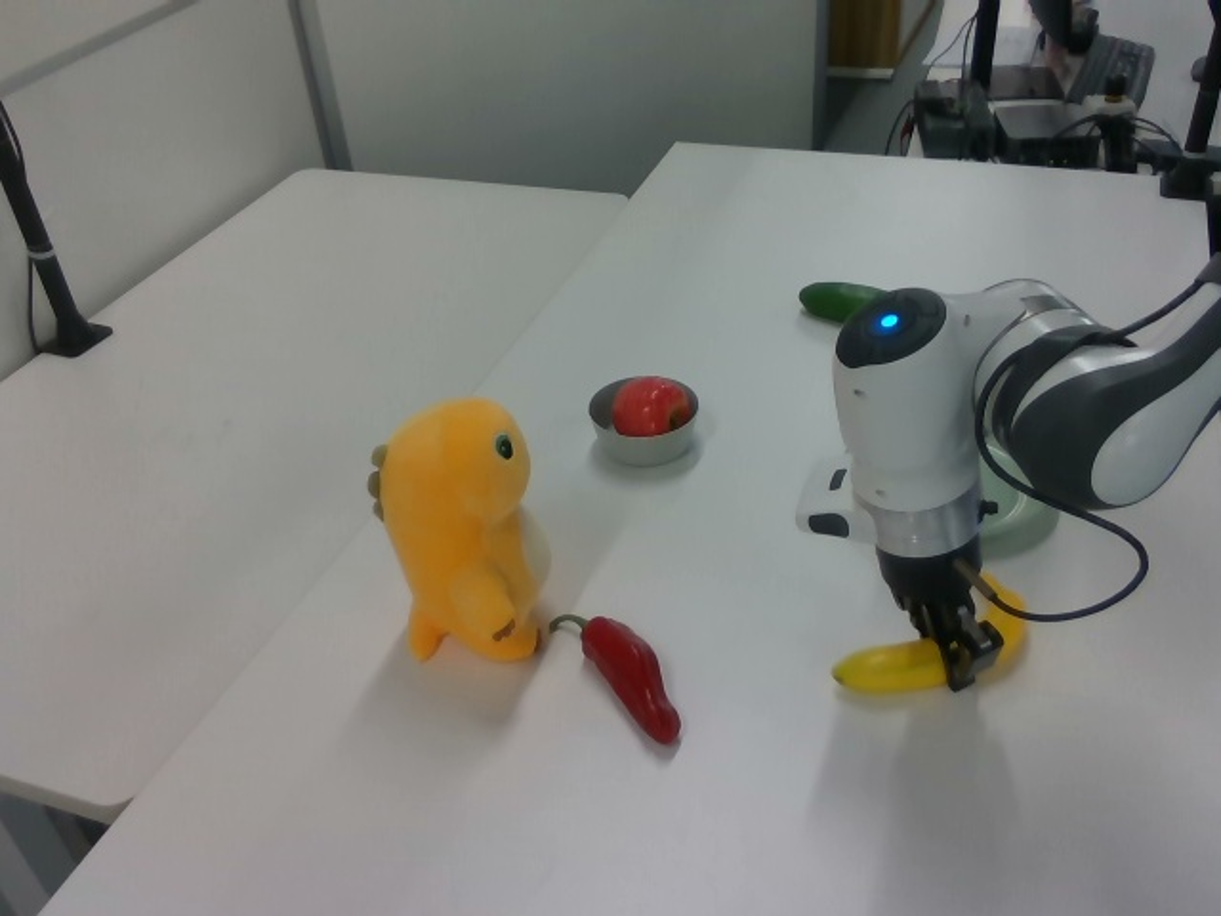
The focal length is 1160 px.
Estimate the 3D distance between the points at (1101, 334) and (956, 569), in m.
0.199
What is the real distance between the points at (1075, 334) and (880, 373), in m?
0.123
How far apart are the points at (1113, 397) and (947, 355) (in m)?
0.098
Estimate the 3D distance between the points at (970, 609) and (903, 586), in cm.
5.4
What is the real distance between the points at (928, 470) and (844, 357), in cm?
9.5
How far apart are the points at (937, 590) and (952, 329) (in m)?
0.217
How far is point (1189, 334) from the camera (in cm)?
67.0
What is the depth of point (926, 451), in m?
0.745
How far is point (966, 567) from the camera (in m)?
0.836
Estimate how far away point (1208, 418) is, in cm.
69.3
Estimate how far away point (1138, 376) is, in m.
0.673
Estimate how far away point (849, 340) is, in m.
0.739
